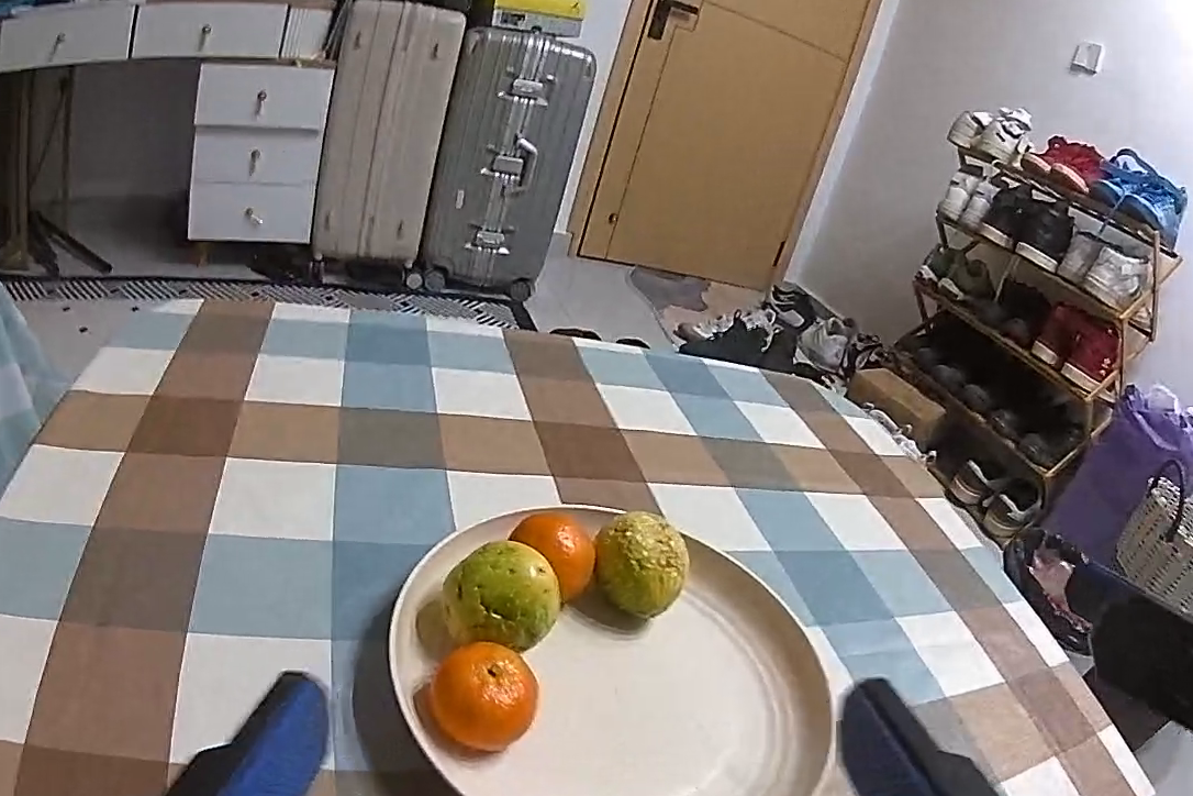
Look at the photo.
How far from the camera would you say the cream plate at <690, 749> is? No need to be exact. about 12 inches
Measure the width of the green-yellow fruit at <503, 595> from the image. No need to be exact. about 2 inches
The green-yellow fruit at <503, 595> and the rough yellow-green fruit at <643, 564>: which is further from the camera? the rough yellow-green fruit
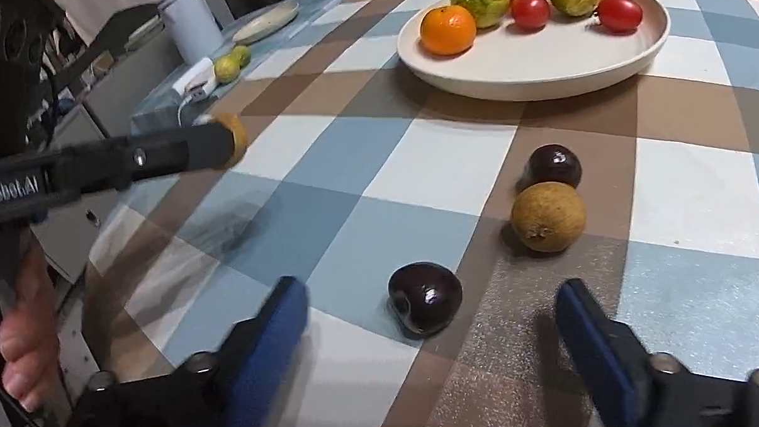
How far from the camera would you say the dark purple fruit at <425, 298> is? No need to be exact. about 5 inches
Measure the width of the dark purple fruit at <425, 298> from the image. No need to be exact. about 1 inch
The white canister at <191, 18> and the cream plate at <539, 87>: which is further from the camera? the white canister
